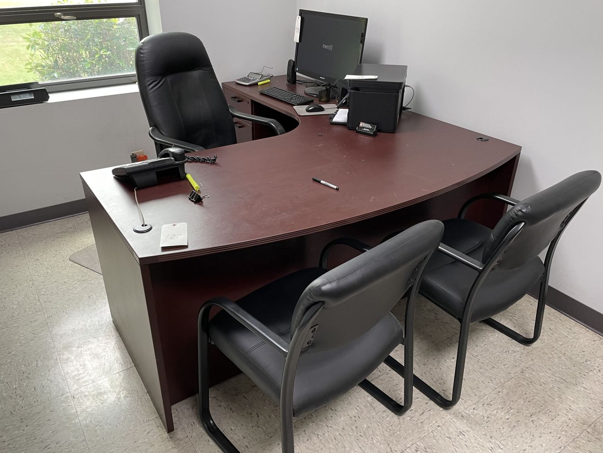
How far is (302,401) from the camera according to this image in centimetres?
128

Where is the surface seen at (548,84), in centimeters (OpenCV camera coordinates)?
(111, -64, 214)

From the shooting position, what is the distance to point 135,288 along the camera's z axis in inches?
61.6

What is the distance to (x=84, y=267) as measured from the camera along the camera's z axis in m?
2.67

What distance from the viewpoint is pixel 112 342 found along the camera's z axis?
214 centimetres

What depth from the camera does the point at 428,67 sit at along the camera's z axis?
8.73 ft

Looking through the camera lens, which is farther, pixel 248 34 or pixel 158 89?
pixel 248 34

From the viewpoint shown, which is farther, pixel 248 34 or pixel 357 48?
pixel 248 34

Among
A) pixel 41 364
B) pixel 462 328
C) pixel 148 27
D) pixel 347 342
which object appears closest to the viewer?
pixel 347 342

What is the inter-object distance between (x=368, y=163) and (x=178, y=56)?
1.24m

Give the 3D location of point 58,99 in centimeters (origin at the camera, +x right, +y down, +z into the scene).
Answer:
(-156, -81, 302)

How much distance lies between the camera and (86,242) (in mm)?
2921

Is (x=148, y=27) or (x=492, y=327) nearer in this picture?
(x=492, y=327)

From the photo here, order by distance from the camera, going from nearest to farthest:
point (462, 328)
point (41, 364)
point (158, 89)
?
1. point (462, 328)
2. point (41, 364)
3. point (158, 89)

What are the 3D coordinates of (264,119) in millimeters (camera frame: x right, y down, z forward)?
(-210, -613, 2712)

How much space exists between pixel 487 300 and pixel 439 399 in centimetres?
45

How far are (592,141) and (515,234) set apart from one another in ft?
3.20

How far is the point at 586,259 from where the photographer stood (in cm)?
221

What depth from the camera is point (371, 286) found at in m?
1.10

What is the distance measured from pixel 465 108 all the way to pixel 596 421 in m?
1.56

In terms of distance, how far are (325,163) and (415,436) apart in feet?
3.69

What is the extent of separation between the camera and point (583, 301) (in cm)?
227

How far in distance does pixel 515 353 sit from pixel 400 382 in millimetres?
577
